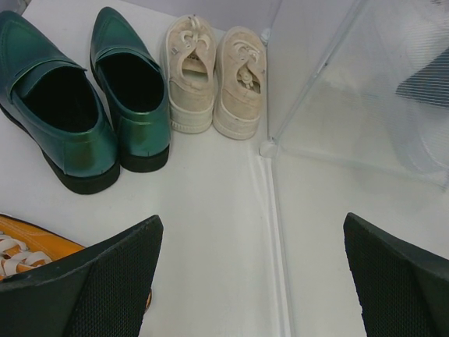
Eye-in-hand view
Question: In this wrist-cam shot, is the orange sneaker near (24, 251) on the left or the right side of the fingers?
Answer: left

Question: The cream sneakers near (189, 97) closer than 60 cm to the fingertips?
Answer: yep

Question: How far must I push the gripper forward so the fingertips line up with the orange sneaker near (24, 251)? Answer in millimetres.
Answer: roughly 57 mm

